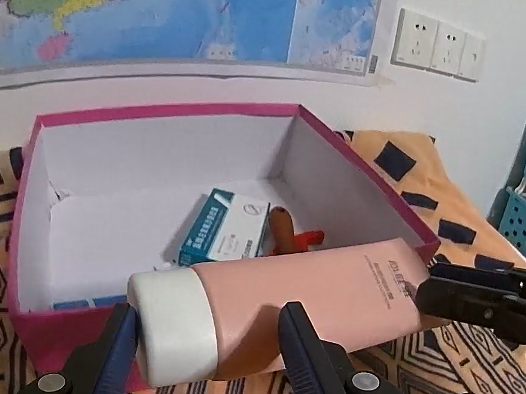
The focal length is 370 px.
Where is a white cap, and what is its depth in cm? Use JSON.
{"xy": [179, 343], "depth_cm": 11.2}
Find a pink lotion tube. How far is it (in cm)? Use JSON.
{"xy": [209, 318], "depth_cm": 11.8}
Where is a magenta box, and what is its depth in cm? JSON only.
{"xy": [116, 185], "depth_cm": 40.6}
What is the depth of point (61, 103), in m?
0.376
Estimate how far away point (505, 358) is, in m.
0.266
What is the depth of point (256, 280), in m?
0.133
